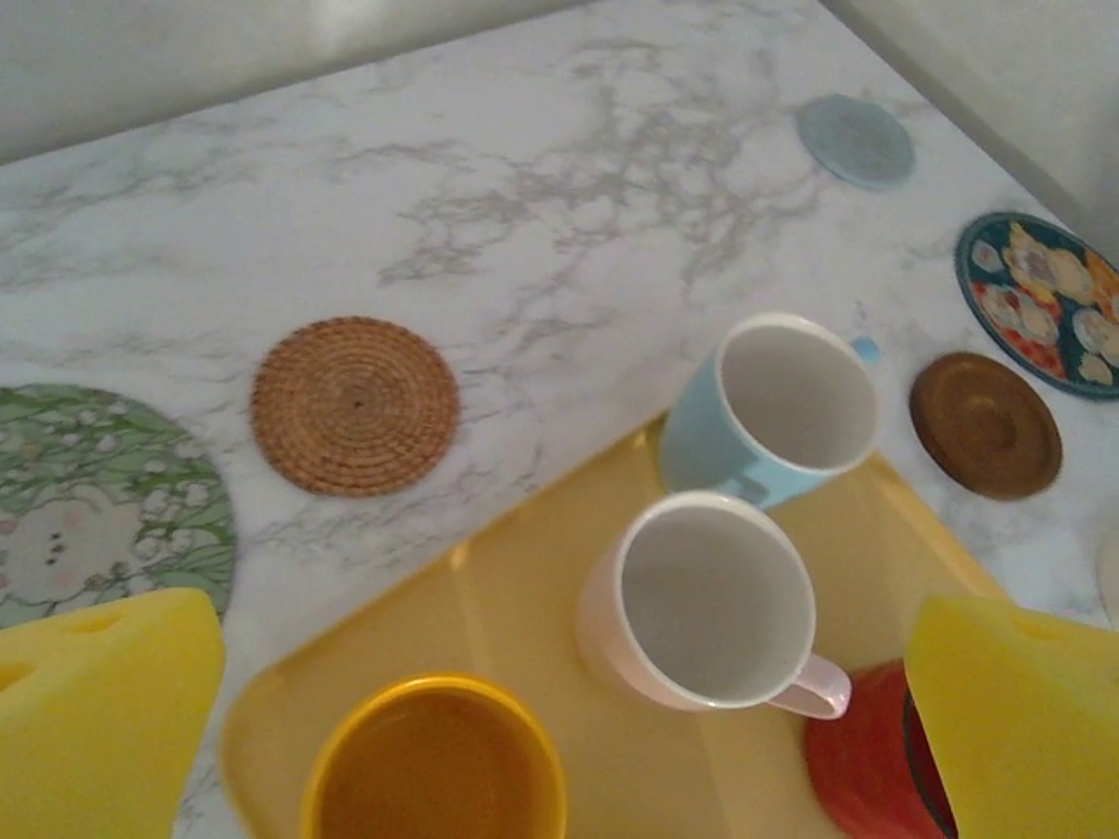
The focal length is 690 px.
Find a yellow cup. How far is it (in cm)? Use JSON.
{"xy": [441, 755], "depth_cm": 29.2}
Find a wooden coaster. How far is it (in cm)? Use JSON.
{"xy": [985, 427], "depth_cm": 46.0}
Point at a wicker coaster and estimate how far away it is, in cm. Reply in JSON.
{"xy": [355, 397], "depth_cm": 36.5}
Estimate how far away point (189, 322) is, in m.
0.37
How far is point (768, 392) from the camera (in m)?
0.36
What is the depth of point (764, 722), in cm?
34.1
